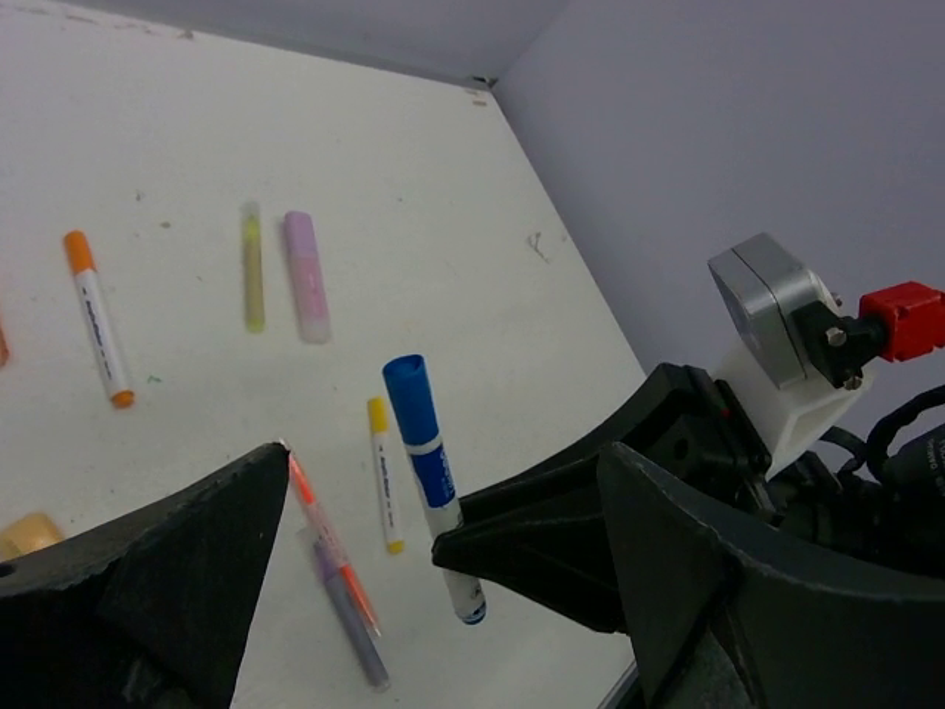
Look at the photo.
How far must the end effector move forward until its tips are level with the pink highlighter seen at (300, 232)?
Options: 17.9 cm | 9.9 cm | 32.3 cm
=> 32.3 cm
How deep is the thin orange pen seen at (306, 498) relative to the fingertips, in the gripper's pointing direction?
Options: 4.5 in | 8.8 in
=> 4.5 in
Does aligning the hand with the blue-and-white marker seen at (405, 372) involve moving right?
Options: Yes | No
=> No
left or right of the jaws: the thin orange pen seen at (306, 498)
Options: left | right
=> left
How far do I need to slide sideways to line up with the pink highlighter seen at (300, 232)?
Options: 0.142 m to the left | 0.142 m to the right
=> 0.142 m to the left
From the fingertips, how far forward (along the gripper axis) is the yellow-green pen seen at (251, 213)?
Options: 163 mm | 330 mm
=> 330 mm
